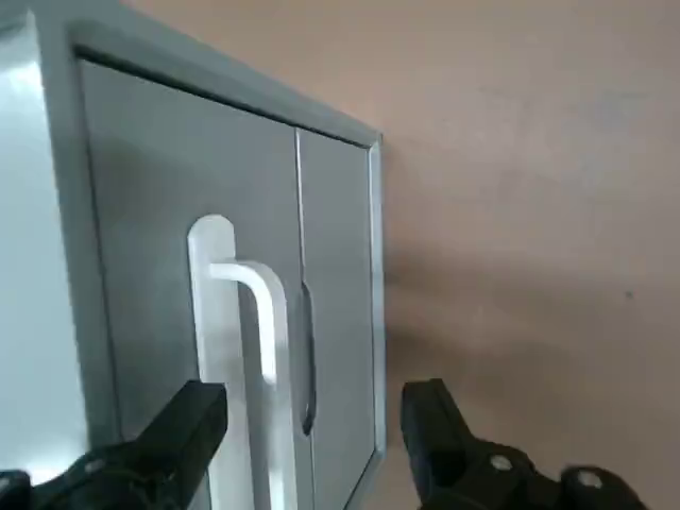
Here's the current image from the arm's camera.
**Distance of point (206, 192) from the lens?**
about 7.1 in

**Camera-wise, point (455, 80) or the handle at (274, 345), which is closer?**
the handle at (274, 345)

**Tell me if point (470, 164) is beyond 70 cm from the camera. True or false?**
false

